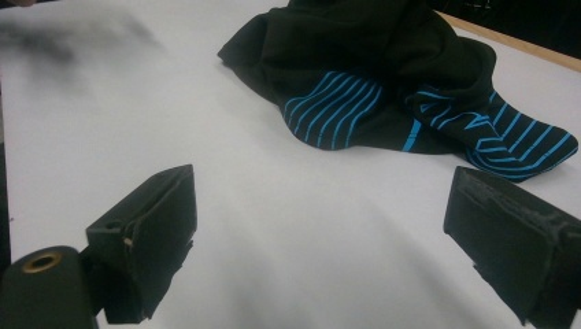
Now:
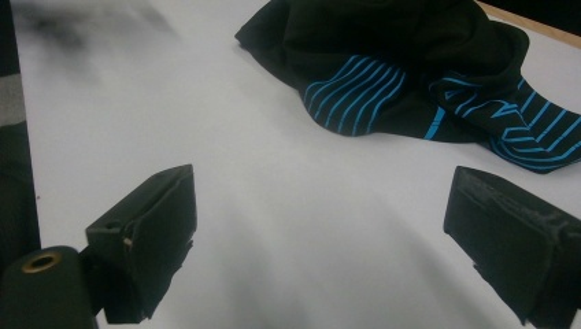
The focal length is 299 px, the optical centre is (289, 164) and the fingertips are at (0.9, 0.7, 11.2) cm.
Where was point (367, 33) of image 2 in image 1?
[342, 50]
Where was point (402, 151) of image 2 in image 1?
[381, 163]
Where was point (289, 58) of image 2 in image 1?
[269, 75]
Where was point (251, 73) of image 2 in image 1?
[233, 90]
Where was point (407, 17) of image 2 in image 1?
[379, 35]
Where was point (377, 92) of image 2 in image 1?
[354, 107]
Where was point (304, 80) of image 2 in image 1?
[284, 96]
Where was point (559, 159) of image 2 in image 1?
[532, 168]
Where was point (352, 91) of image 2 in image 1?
[330, 106]
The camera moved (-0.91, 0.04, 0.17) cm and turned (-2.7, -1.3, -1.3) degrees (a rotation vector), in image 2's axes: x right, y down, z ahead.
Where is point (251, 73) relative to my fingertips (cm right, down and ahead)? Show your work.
Same point in image 1: (233, 90)
Lens distortion: small
Corrected for the turn = (233, 90) rotated by (2.7, 1.3, 1.3) degrees = (241, 74)
Parallax in x = 241 - 251 = -10 px
Pixels from centre = 241 - 289 = -48 px
Depth = (focal length * move right - pixels from centre * move ahead) / parallax = (299 * (-0.91) - (-48) * 0.17) / (-10) = (-272.09 - (-8.16)) / (-10) = -263.93 / (-10) = 26.4 cm
Right of the camera = (x - centre x) * depth / focal length = (251 - 289) * 26.4 / 299 = -3.4 cm
Down from the camera = (y - centre y) * depth / focal length = (73 - 164) * 26.4 / 299 = -8.0 cm
From the fingertips = (right, down, depth) - fingertips = (-3.4, -8.0, 26.4) - (0.9, 0.7, 11.2) = (-4.3, -8.7, 15.2) cm
If I closed now, would that point be between the fingertips? no
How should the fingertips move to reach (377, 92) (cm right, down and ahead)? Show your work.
Same point in image 1: (354, 107)
Lens distortion: small
Corrected for the turn = (354, 107) rotated by (2.7, 1.3, 1.3) degrees = (363, 94)
Parallax in x = 363 - 377 = -14 px
Pixels from centre = 363 - 289 = 74 px
Depth = (focal length * move right - pixels from centre * move ahead) / parallax = (299 * (-0.91) - 74 * 0.17) / (-14) = (-272.09 - 12.58) / (-14) = -284.67 / (-14) = 20.3 cm
Right of the camera = (x - centre x) * depth / focal length = (377 - 289) * 20.3 / 299 = 6.0 cm
Down from the camera = (y - centre y) * depth / focal length = (92 - 164) * 20.3 / 299 = -4.9 cm
From the fingertips = (right, down, depth) - fingertips = (6.0, -4.9, 20.3) - (0.9, 0.7, 11.2) = (5.1, -5.6, 9.1) cm
If I closed now, would that point be between the fingertips? no
